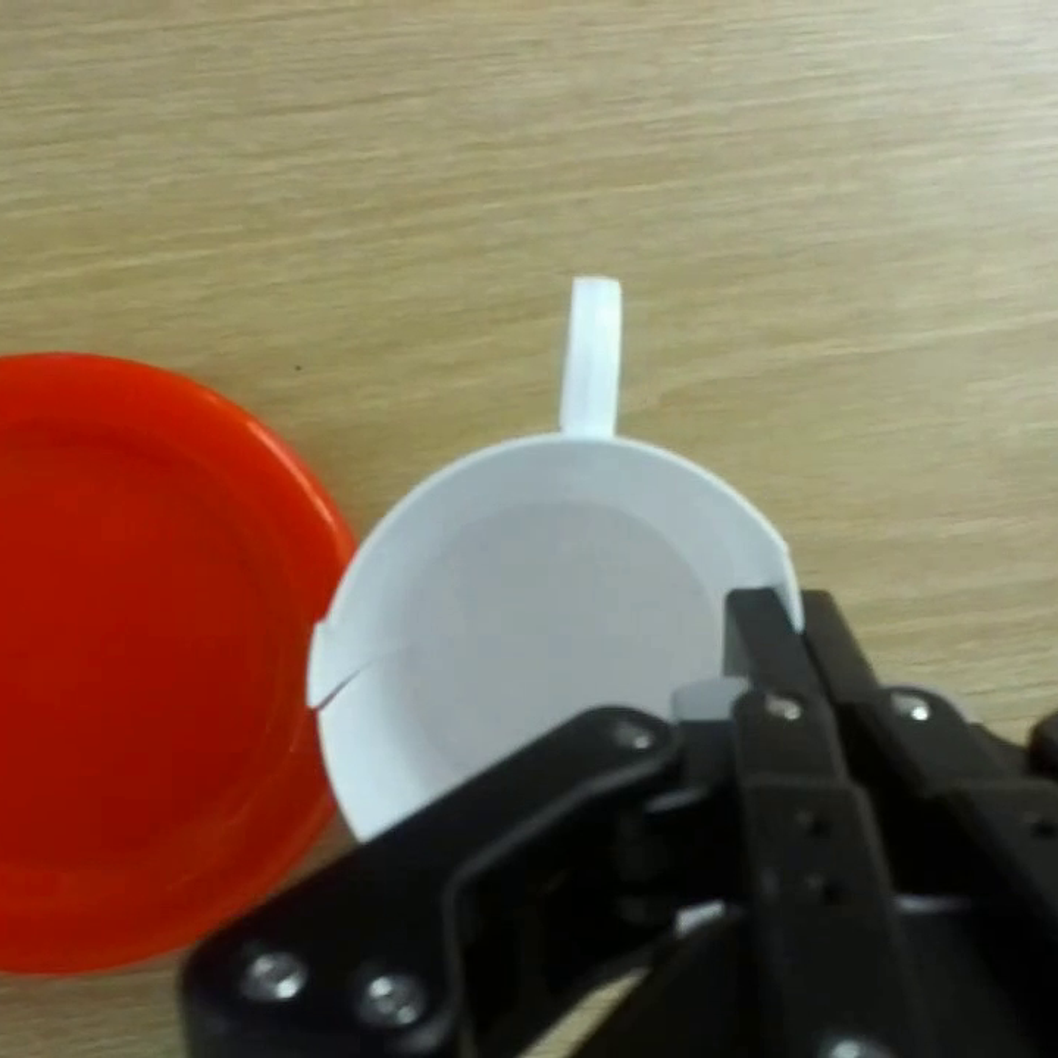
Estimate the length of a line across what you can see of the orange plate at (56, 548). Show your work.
Real span ≈ 13.6 cm
Edges: (14, 971), (62, 354)
Apparent span = √((62 − 14)² + (971 − 354)²) = 619 px
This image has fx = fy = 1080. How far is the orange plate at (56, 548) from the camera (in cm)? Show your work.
Distance from the camera = focal length × real span ÷ apparent span = 1080 × 13.6 ÷ 619 = 23.7 cm
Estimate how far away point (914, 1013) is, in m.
0.073
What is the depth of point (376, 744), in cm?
18.1
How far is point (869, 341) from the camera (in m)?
0.270
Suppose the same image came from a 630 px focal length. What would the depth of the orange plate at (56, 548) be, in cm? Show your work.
Distance from the camera = focal length × real span ÷ apparent span = 630 × 13.6 ÷ 619 = 13.8 cm
